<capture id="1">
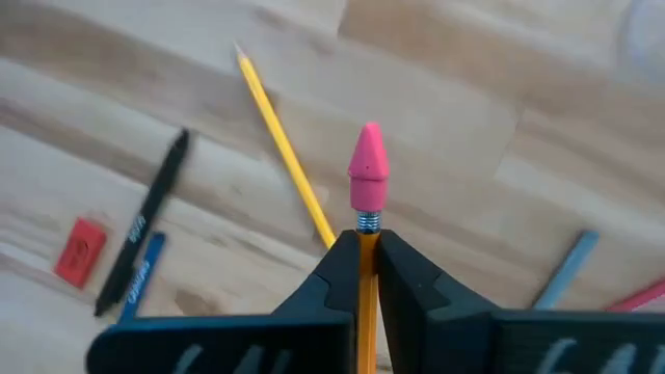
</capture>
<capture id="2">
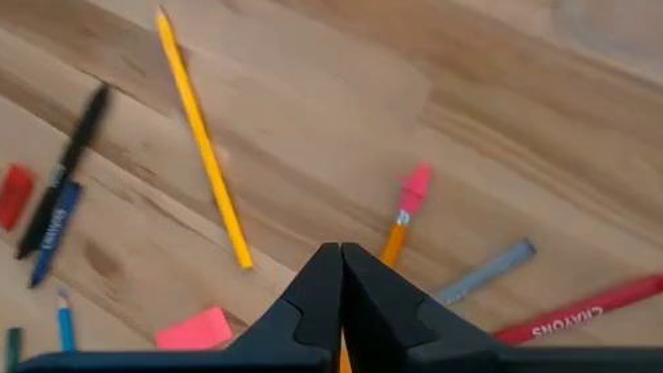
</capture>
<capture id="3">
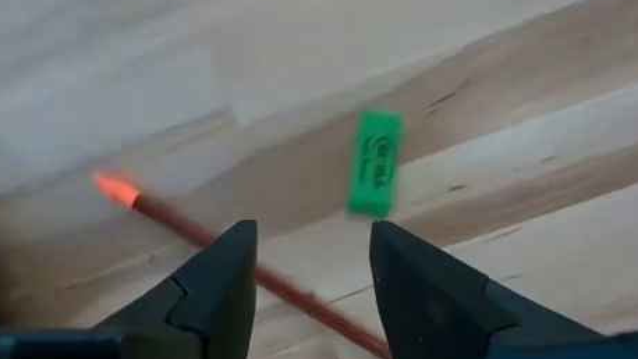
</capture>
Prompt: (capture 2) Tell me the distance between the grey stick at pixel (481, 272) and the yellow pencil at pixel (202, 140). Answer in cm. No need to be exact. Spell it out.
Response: seventeen centimetres

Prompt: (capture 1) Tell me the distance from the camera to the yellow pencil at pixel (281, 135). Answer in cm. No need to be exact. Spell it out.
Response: twenty-one centimetres

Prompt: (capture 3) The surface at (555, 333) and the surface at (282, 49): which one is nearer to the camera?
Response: the surface at (555, 333)

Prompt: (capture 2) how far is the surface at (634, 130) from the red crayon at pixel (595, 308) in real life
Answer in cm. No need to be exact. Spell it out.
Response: nine centimetres

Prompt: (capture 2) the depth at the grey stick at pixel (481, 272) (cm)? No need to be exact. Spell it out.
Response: twenty-three centimetres

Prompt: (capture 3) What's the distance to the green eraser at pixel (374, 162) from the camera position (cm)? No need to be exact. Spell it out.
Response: twenty-one centimetres

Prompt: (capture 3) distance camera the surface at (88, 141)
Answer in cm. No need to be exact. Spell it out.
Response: twenty-two centimetres

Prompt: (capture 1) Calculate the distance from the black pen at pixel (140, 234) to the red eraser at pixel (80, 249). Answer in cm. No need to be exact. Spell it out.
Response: five centimetres

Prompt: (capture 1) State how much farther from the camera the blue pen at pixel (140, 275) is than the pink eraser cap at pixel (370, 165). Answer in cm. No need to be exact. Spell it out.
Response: thirteen centimetres

